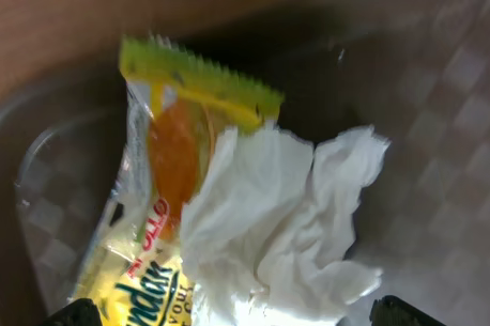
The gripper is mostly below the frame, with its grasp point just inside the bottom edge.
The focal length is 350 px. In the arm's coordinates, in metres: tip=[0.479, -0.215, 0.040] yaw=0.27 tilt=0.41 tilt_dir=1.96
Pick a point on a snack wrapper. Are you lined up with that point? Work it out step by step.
Snack wrapper: pixel (194, 99)
Spot straight below the gripper: (233, 296)
Error right in the image: about -0.014 m
Error up in the image: about 0.063 m
Image right, in the arm's axes = (cos(yaw), sin(yaw)) = (cos(0.27), sin(0.27)) = (0.964, 0.267)
Image up, in the arm's axes = (-sin(yaw), cos(yaw)) = (-0.267, 0.964)
Move = error right * image right + error up * image up = -0.014 * (0.964, 0.267) + 0.063 * (-0.267, 0.964) = (-0.030, 0.057) m
Goal = tip + move = (0.479, -0.215) + (-0.030, 0.057) = (0.449, -0.158) m
Distance to move = sqrt((-0.030)^2 + 0.057^2) = 0.064 m
Lined up (within 0.02 m)? 0.064 >= 0.02, so no
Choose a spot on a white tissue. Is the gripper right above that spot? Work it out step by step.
White tissue: pixel (268, 235)
Spot straight below the gripper: (233, 296)
Error right in the image: about 0.011 m
Error up in the image: about 0.020 m
Image right, in the arm's axes = (cos(yaw), sin(yaw)) = (cos(0.27), sin(0.27)) = (0.964, 0.267)
Image up, in the arm's axes = (-sin(yaw), cos(yaw)) = (-0.267, 0.964)
Move = error right * image right + error up * image up = 0.011 * (0.964, 0.267) + 0.020 * (-0.267, 0.964) = (0.005, 0.022) m
Goal = tip + move = (0.479, -0.215) + (0.005, 0.022) = (0.484, -0.193) m
Distance to move = sqrt(0.005^2 + 0.022^2) = 0.023 m
Lined up (within 0.02 m)? 0.023 >= 0.02, so no
